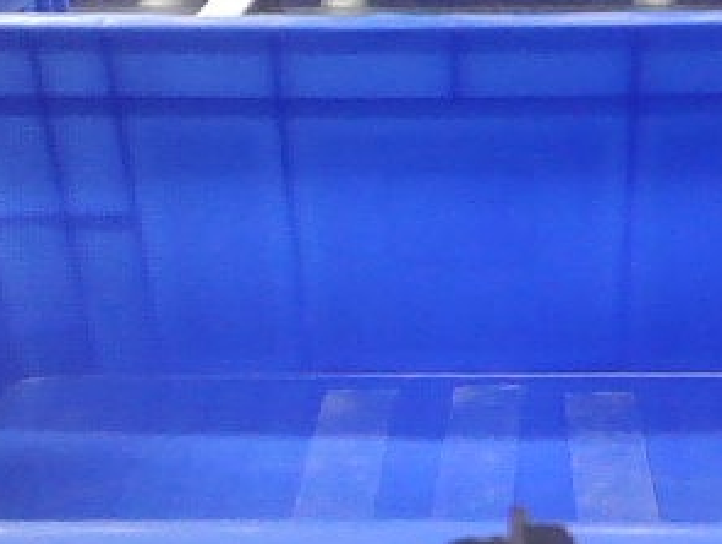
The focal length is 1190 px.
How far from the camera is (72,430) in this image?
49.8 cm

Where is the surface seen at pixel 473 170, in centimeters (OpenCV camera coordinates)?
(4.4, -4.0, 46.4)

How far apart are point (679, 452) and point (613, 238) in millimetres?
87

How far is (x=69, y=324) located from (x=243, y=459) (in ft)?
0.345

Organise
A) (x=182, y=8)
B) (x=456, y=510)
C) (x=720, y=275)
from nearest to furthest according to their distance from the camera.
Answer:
(x=456, y=510)
(x=720, y=275)
(x=182, y=8)

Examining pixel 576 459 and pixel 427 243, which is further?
pixel 427 243

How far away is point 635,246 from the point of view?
18.41 inches

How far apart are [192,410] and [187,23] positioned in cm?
15.5

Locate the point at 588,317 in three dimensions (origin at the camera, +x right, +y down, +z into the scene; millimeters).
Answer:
(93, 18, 483)

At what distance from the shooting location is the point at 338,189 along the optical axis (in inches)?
18.76

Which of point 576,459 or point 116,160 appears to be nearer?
point 576,459

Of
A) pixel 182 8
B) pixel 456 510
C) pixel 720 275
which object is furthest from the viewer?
pixel 182 8

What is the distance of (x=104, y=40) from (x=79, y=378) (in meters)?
0.149

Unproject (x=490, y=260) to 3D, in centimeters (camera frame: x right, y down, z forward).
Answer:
(5.2, -0.4, 47.9)

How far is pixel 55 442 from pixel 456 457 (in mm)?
159

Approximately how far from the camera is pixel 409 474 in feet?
1.470

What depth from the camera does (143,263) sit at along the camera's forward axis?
0.504m

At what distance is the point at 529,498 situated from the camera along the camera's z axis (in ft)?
1.403

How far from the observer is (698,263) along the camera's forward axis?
1.531ft

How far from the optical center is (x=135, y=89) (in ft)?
1.548

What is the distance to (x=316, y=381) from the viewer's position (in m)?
0.511

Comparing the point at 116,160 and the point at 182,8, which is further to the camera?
the point at 182,8
